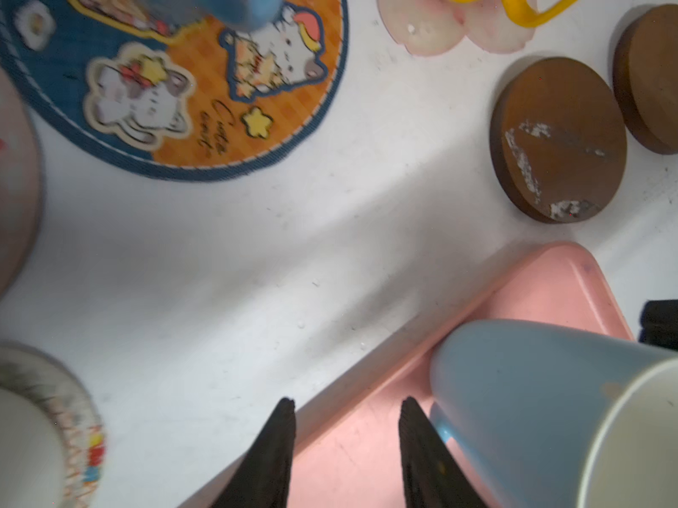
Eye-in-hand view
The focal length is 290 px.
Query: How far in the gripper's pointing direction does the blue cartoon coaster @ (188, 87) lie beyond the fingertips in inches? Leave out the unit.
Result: 4.4
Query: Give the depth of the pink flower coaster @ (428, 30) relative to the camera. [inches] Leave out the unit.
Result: 7.4
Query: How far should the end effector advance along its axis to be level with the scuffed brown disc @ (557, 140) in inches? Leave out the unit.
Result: 5.7
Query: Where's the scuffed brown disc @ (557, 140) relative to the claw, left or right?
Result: right
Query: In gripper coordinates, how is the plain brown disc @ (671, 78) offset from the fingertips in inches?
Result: right by 10.1, then up by 3.9, then forward by 7.6
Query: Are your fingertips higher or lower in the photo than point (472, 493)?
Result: higher
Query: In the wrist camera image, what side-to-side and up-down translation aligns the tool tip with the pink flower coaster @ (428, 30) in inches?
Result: right by 2.1, then up by 4.8
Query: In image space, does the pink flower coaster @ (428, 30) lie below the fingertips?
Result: no
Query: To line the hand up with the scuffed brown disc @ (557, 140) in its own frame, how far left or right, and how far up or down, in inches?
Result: right by 5.7, then up by 2.4
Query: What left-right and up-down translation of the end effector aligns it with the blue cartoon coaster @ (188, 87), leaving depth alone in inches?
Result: left by 3.3, then up by 3.6
